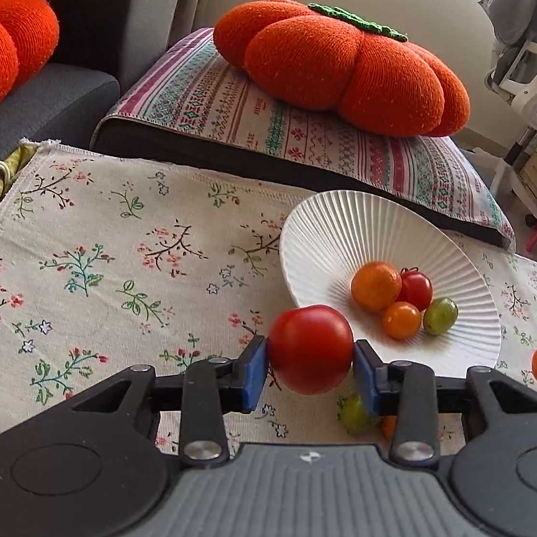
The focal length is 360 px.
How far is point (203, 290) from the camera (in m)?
0.261
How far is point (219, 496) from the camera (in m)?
0.046
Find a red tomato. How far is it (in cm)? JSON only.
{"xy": [308, 341], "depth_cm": 14.2}
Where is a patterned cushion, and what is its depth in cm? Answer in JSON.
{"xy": [193, 95], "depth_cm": 35.5}
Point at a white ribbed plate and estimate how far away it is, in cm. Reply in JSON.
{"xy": [335, 232], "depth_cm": 31.9}
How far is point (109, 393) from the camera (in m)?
0.081
